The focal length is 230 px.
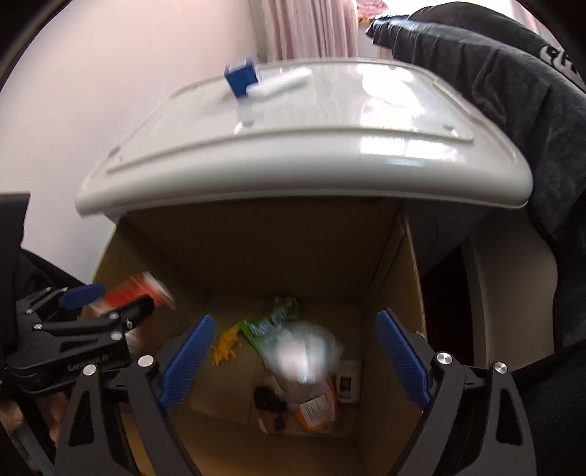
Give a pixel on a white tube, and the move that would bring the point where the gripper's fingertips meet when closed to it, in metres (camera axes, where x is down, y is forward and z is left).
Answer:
(282,82), offset (-0.289, 0.133, 0.021)

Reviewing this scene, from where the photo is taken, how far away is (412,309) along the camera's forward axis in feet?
0.501

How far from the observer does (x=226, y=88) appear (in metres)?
0.340

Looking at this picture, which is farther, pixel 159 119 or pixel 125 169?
pixel 159 119

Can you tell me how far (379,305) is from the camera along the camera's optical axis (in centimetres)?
27.8

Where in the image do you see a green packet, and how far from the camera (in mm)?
[264,325], 405 mm

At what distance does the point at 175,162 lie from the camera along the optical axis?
195 millimetres

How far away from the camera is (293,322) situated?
425mm

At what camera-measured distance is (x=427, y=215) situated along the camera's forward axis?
0.201 metres

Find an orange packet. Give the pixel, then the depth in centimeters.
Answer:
(316,406), 32.4 centimeters

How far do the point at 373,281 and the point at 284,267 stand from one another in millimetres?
132

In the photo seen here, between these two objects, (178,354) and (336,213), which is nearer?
(178,354)

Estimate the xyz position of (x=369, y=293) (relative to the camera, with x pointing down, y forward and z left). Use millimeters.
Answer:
(64, 348, -119)

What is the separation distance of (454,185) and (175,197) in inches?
9.34

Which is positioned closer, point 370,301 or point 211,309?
point 370,301

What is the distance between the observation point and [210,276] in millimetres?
388

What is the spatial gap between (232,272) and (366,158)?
278 mm

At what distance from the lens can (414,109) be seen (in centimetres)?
20.3

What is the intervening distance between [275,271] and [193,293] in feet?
0.715

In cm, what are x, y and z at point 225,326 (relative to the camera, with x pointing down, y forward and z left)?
(15.4, 44.7, 14.9)

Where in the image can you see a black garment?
[494, 73]

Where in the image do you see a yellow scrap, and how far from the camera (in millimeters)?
(227, 346), 403 millimeters
